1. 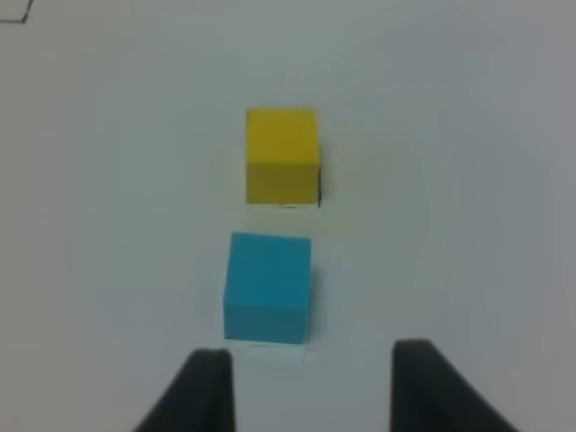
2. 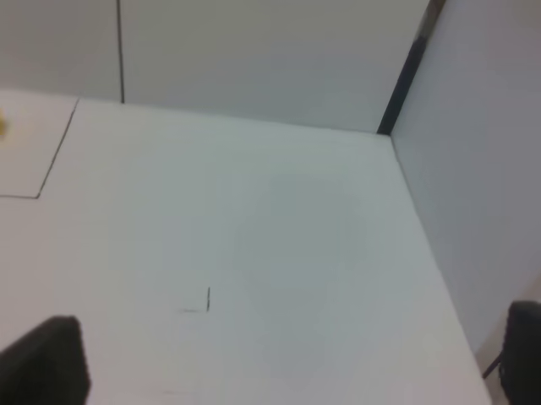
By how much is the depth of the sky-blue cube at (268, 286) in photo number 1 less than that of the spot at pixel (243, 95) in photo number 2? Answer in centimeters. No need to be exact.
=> 41
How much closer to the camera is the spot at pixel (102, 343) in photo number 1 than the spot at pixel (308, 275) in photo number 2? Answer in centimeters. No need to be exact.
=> 21
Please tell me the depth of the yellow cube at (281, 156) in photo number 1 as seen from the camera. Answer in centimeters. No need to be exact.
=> 41
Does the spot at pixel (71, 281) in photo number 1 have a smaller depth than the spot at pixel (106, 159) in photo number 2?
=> Yes
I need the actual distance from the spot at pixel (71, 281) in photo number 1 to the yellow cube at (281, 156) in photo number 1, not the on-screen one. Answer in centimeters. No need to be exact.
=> 13
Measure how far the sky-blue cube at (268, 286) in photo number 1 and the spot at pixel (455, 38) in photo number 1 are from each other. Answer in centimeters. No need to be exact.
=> 27
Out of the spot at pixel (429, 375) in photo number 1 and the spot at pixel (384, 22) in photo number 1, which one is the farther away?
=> spot at pixel (384, 22) in photo number 1
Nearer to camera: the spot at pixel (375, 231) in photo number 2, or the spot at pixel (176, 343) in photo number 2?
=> spot at pixel (176, 343) in photo number 2
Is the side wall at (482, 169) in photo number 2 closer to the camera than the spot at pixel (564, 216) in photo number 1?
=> No
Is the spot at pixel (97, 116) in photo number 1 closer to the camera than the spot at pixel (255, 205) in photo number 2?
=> Yes
